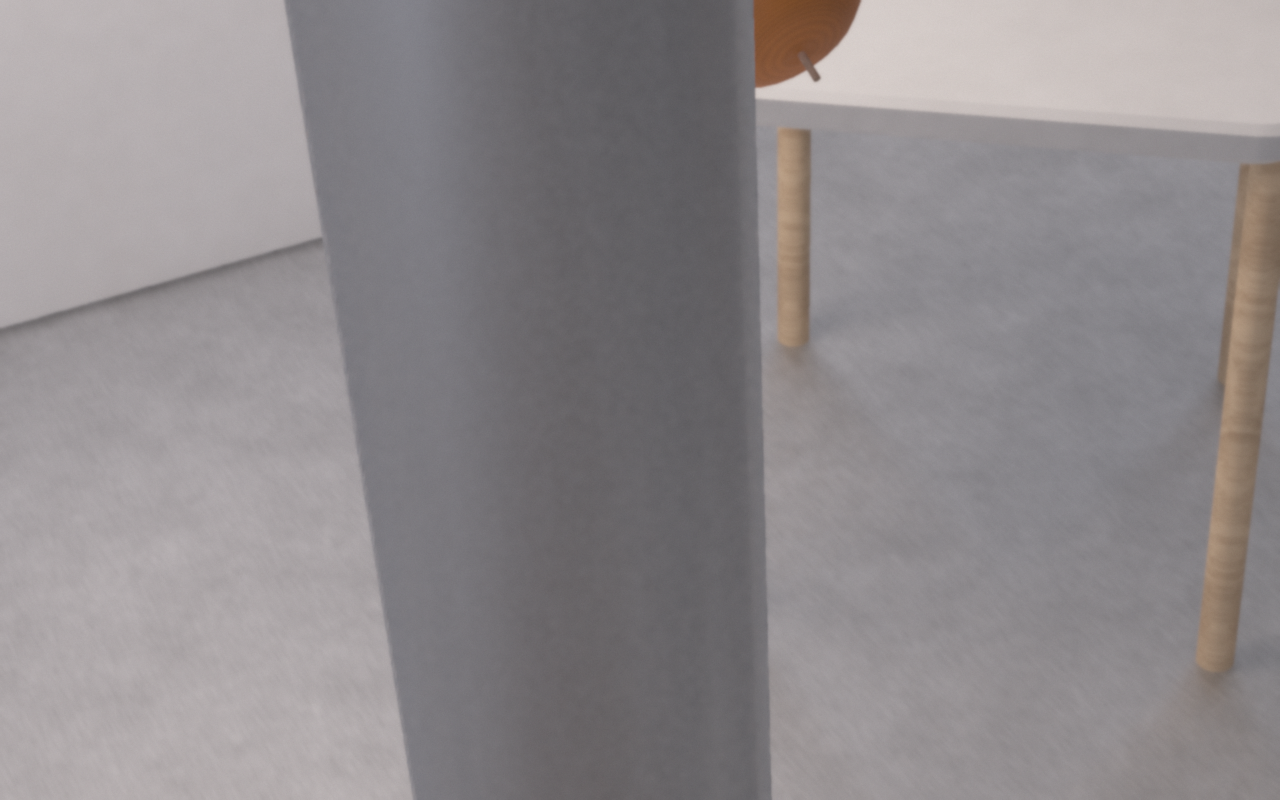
Which would the camera see as farther away: the spot at (x=702, y=369) or the spot at (x=794, y=38)? Tell me briefly. That's the spot at (x=794, y=38).
In terms of depth, which comes first from the camera: the spot at (x=396, y=766) or the spot at (x=417, y=155)? Tell me briefly. The spot at (x=417, y=155) is nearer the lens.
Which one is farther, camera-wise: the spot at (x=262, y=698) or the spot at (x=309, y=190)? Tell me briefly. The spot at (x=309, y=190) is further.
Find the depth of the spot at (x=863, y=528). Report lengths in m. Roughly is fine. Tell me briefly. 2.2 meters, roughly.
From the spot at (x=417, y=155), how far is the spot at (x=863, y=528) (m)? Roughly is fine. Tell me briefly. Estimated: 1.9 meters.
Could you work out the distance between the spot at (x=396, y=766) and the spot at (x=309, y=190) (m)? Roughly is fine. Tell me briefly. roughly 0.7 meters
If you stretched a string from the spot at (x=262, y=698) straight to the spot at (x=702, y=369), how long would it be (m)? Roughly is fine. Tell me briefly. Around 1.7 meters, point to point.
